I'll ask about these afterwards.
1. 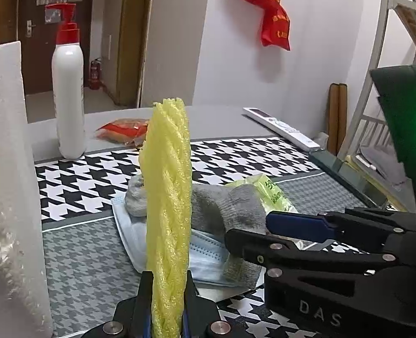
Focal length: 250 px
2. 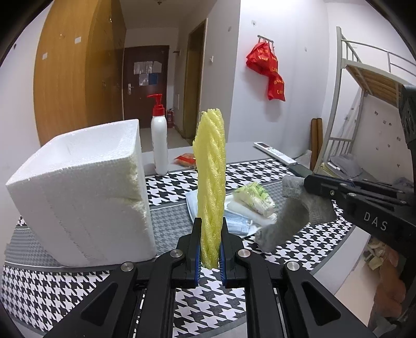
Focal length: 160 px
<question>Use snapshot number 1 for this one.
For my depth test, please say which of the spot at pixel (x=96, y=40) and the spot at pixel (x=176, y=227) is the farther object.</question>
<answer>spot at pixel (x=96, y=40)</answer>
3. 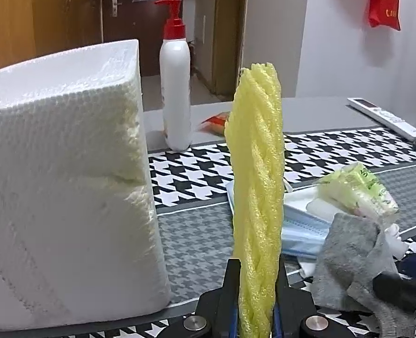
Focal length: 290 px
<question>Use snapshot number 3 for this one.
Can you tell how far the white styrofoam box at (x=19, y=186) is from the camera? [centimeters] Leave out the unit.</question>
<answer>11</answer>
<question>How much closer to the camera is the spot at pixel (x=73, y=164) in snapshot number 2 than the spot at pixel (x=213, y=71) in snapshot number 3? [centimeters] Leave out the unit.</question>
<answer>272</answer>
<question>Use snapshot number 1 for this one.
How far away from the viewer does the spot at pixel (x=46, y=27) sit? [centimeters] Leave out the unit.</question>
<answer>255</answer>
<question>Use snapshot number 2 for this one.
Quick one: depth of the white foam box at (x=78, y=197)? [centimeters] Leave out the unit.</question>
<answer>11</answer>
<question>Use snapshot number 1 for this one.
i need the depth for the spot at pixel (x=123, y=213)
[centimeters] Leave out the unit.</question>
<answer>21</answer>
